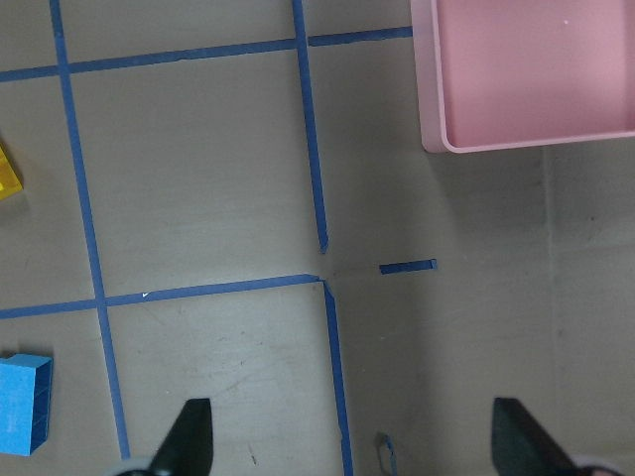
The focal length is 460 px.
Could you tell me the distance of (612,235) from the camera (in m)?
0.488

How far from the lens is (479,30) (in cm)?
46.0

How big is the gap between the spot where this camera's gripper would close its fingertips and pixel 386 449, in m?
0.391

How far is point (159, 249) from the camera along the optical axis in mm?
481

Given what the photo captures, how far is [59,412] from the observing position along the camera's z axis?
0.496 metres

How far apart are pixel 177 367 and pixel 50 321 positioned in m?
0.142

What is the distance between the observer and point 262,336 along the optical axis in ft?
1.612

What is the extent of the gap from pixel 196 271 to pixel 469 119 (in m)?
0.323

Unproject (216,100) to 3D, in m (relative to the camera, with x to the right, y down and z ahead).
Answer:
(-0.105, -0.142, 0.468)

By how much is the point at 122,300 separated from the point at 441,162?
364 millimetres

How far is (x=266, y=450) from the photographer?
50.3cm

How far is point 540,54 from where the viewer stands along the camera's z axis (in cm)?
46.4

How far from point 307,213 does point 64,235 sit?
253mm

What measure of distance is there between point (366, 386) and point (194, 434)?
15.61 inches

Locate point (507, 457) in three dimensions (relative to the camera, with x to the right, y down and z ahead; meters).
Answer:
(0.055, 0.064, 0.134)

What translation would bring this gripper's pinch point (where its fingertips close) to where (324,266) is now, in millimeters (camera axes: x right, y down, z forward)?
(-7, -30, 325)

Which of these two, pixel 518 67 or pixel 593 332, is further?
pixel 593 332

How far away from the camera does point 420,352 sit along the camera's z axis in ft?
1.627

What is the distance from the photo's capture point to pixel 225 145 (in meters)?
0.472

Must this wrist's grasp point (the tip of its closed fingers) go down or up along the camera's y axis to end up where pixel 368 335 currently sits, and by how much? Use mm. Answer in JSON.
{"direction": "down", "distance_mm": 45}

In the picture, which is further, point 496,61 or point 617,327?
point 617,327

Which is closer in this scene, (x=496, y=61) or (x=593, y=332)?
(x=496, y=61)

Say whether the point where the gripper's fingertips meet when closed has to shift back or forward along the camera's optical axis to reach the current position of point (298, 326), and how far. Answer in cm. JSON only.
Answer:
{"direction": "forward", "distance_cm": 33.1}

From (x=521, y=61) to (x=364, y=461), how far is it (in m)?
0.454

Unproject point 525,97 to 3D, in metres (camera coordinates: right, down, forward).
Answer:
(0.209, -0.145, 0.469)
